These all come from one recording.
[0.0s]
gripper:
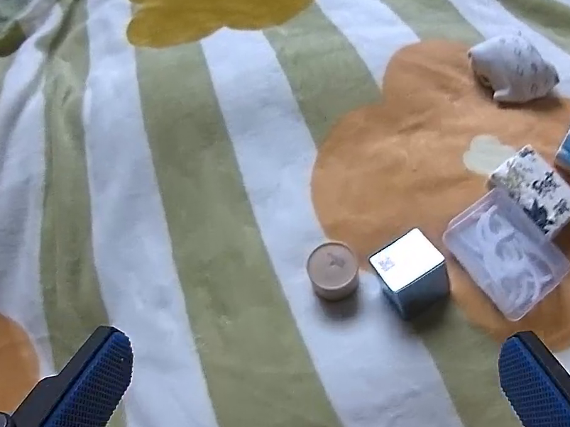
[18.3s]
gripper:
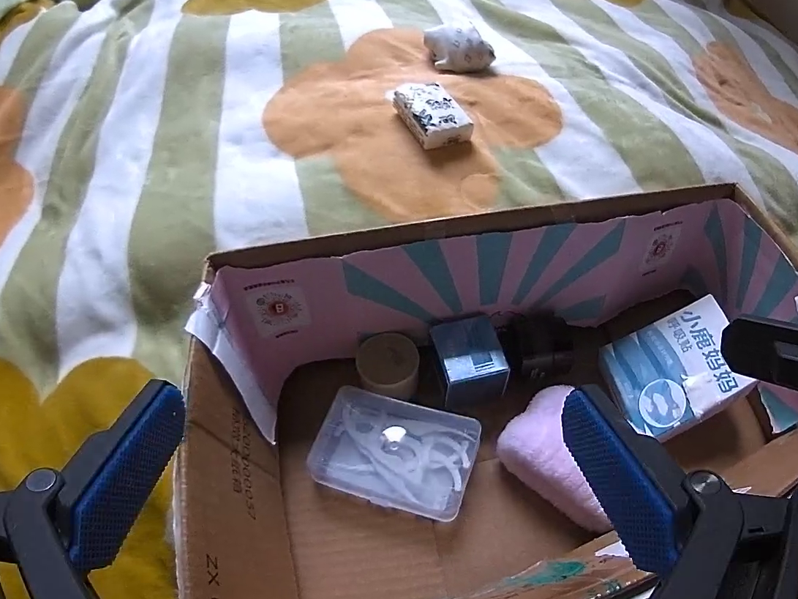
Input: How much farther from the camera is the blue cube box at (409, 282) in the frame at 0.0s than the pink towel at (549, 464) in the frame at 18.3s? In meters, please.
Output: 0.064 metres.
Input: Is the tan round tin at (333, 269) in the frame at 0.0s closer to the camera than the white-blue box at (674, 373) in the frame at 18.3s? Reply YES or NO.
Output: NO.
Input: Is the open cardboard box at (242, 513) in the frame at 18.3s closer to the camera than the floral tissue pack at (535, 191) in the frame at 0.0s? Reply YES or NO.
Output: YES.
